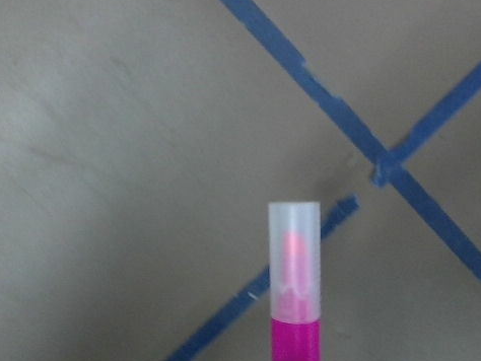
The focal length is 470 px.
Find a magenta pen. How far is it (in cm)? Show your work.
Position in the image: (294, 228)
Edge pixels: (272, 337), (319, 337)
Apparent span = 319 - 272 = 47 px
Actual span ≈ 1.5 cm
Distance = focal length · actual span / apparent span = 470 · 1.5 / 47 = 15.0 cm
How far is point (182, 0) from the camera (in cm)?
20.7
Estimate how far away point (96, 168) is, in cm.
22.1
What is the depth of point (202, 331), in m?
0.24
